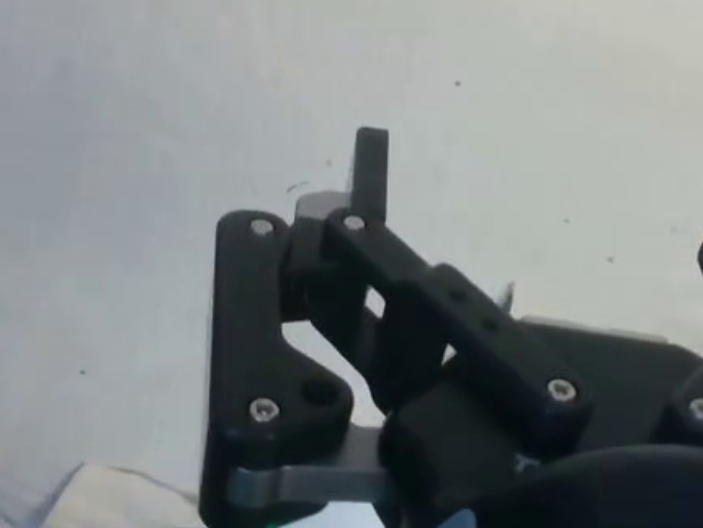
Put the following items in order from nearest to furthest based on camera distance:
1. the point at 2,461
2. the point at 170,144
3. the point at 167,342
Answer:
the point at 170,144
the point at 167,342
the point at 2,461

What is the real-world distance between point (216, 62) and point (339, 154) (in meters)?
0.082

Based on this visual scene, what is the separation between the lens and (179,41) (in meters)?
0.508

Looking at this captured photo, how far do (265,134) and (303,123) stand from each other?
22 mm

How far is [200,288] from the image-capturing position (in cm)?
62.5

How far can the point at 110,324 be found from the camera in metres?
0.646

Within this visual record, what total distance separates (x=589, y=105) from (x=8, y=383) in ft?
1.377

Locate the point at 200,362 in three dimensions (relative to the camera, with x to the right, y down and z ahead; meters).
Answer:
(-0.101, 0.066, 0.673)

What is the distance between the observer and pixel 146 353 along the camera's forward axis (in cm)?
66.5

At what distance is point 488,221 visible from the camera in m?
0.587

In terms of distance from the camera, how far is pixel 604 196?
1.884 feet

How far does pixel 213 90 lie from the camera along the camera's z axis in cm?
52.7

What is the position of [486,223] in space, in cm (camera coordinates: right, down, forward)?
(8.0, -2.4, 58.8)

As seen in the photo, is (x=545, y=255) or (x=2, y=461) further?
(x=2, y=461)

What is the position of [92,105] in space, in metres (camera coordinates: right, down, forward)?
(-0.133, -0.082, 0.534)

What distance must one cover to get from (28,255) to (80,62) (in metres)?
0.141

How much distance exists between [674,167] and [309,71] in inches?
8.39

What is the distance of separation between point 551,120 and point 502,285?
125 millimetres

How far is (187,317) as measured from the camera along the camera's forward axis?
642 millimetres

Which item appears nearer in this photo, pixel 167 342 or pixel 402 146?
pixel 402 146

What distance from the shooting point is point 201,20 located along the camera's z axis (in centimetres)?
50.0

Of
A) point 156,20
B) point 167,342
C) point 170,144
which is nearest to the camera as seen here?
point 156,20

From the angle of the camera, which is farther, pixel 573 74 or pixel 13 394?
pixel 13 394
